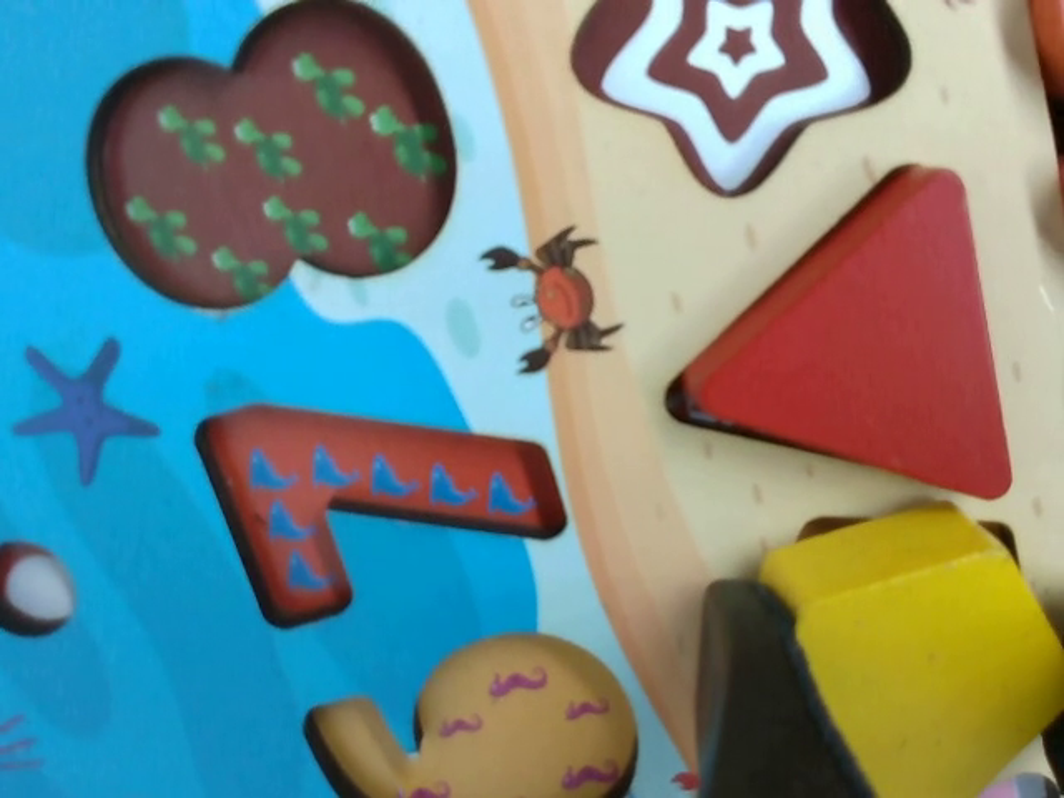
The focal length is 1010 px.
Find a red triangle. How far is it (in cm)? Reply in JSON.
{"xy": [858, 361], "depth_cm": 10.1}
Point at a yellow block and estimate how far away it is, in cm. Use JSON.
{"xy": [928, 640], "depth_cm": 10.4}
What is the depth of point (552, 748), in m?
0.122
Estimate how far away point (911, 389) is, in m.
0.102
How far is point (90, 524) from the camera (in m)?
0.113
